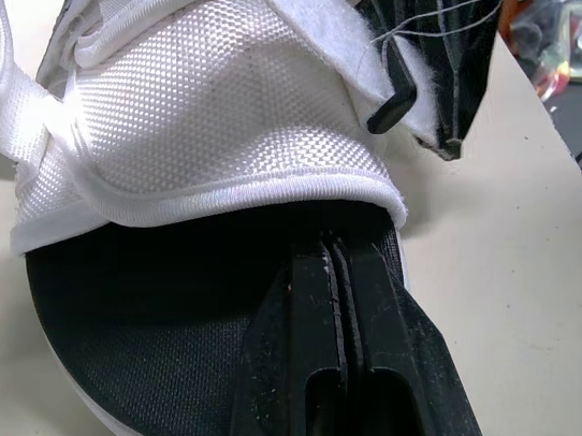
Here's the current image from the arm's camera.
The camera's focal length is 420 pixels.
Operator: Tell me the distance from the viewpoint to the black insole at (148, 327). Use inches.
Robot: Approximately 3.7 inches
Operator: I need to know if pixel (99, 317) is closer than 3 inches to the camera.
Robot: No
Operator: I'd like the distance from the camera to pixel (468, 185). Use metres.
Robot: Approximately 0.131 metres
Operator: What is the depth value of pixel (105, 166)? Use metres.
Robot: Approximately 0.091 metres
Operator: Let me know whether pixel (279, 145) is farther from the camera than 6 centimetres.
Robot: Yes
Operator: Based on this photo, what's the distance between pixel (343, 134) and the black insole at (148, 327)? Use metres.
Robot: Approximately 0.060 metres
